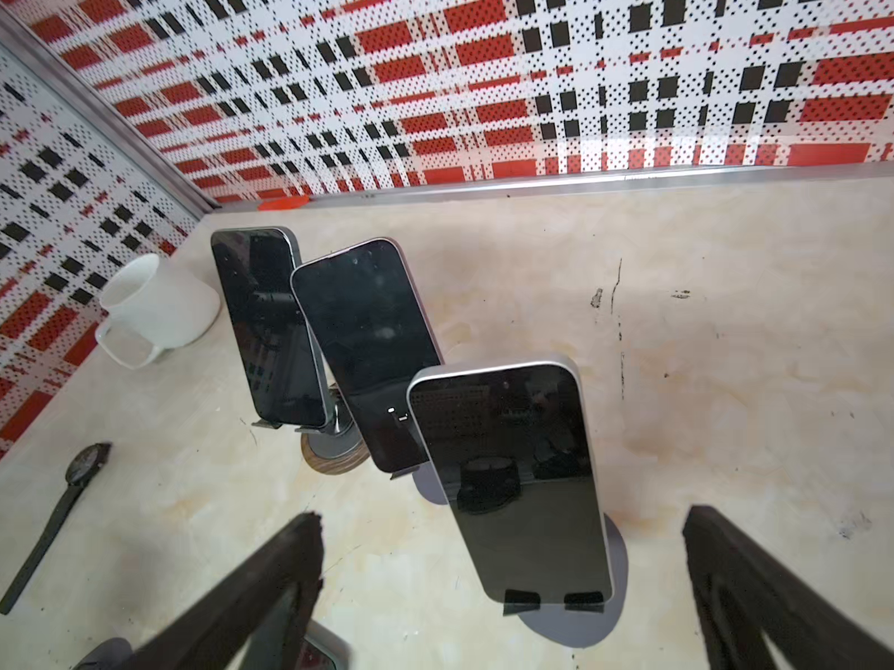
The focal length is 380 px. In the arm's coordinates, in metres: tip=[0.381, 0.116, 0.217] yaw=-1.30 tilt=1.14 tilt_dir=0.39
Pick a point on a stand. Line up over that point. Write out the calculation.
Stand: at (580, 626)
Spot straight below the gripper: (567, 597)
Gap right in the image ≈ 0.000 m
Gap up in the image ≈ -0.009 m
Image right, in the arm's axes = (cos(yaw), sin(yaw)) = (cos(-1.30), sin(-1.30)) = (0.267, -0.964)
Image up, in the arm's axes = (-sin(yaw), cos(yaw)) = (0.964, 0.267)
Move = gap right × image right + gap up × image up = 0.000 × (0.267, -0.964) + (-0.009) × (0.964, 0.267) = (-0.009, -0.002) m
Goal = tip + move = (0.381, 0.116) + (-0.009, -0.002) = (0.372, 0.114) m
Length of the move = √((-0.009)² + (-0.002)²) = 0.009 m
Lined up to begin with (within 0.02 m)? 0.009 < 0.02, so yes
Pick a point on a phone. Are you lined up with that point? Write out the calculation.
Phone: at (498, 415)
Spot straight below the gripper: (567, 597)
Gap right in the image ≈ -0.010 m
Gap up in the image ≈ 0.050 m
Image right, in the arm's axes = (cos(yaw), sin(yaw)) = (cos(-1.30), sin(-1.30)) = (0.267, -0.964)
Image up, in the arm's axes = (-sin(yaw), cos(yaw)) = (0.964, 0.267)
Move = gap right × image right + gap up × image up = -0.010 × (0.267, -0.964) + 0.050 × (0.964, 0.267) = (0.046, 0.023) m
Goal = tip + move = (0.381, 0.116) + (0.046, 0.023) = (0.427, 0.139) m
Length of the move = √(0.046² + 0.023²) = 0.051 m
Lined up (within 0.02 m)? 0.051 ≥ 0.02, so no
